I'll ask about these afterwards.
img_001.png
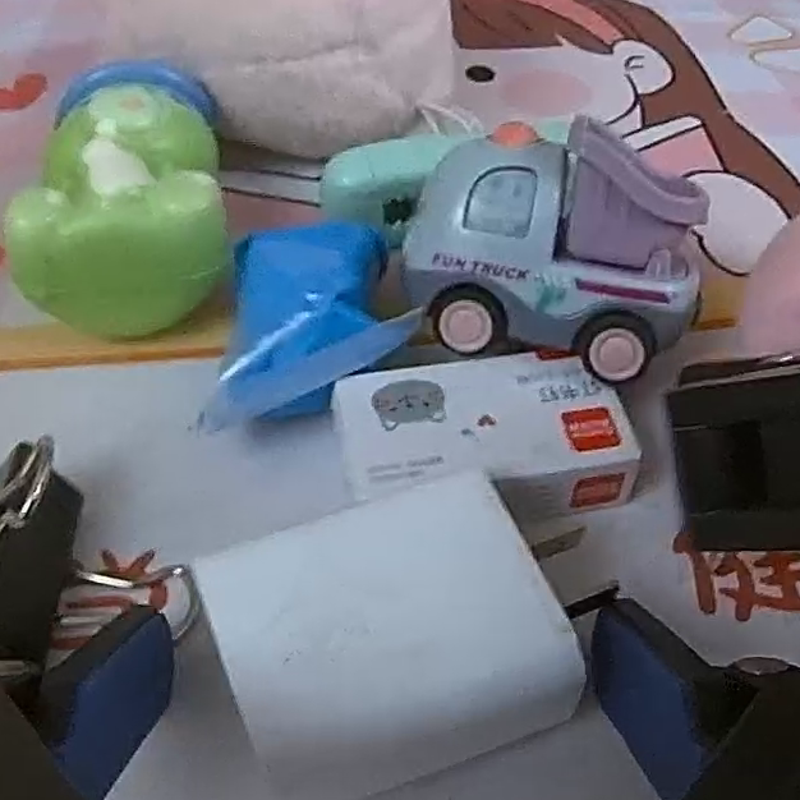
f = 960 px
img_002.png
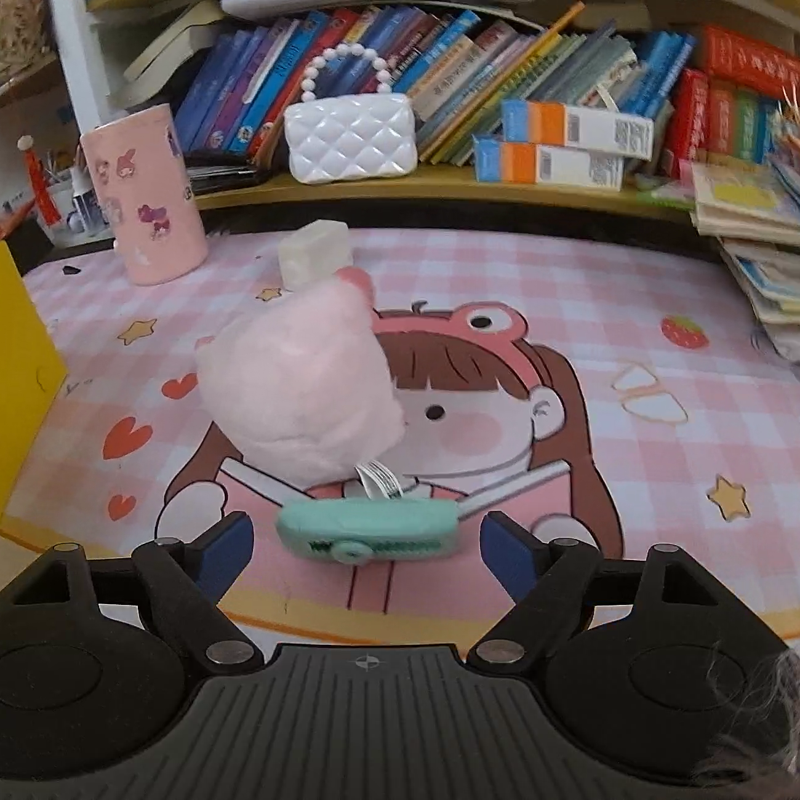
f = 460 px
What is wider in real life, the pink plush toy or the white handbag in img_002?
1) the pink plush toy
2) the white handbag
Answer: 2
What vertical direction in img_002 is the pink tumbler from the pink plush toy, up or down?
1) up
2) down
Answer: 1
